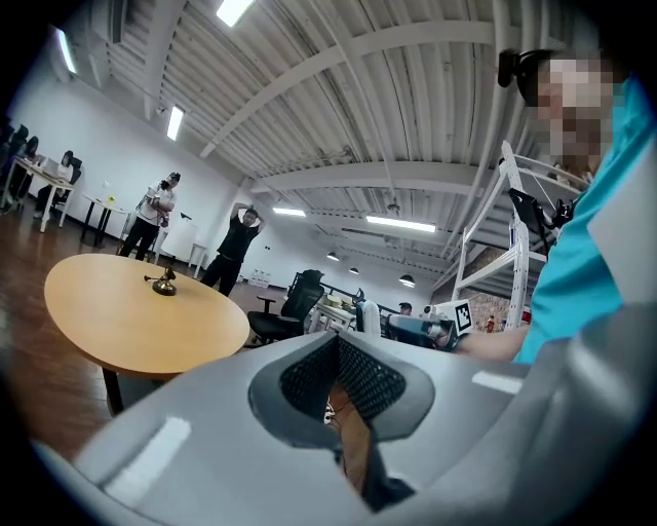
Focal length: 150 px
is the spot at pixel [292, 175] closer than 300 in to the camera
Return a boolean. True
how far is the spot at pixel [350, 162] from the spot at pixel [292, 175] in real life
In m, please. 1.45
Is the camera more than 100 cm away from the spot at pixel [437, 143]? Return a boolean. True
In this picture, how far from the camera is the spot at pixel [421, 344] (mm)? 239
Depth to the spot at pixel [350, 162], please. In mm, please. 2549
